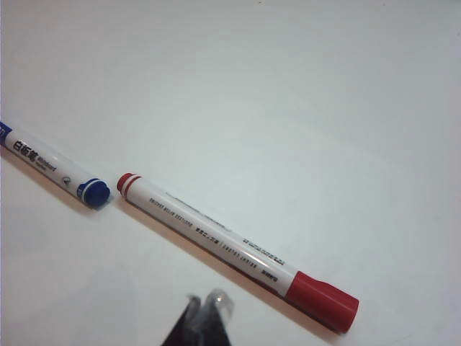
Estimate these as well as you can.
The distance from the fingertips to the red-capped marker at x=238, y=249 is 7 cm.
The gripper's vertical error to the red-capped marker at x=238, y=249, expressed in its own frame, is 4 cm down.
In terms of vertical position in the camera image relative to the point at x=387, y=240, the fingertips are further down.
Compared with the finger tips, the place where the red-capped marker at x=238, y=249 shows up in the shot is higher.
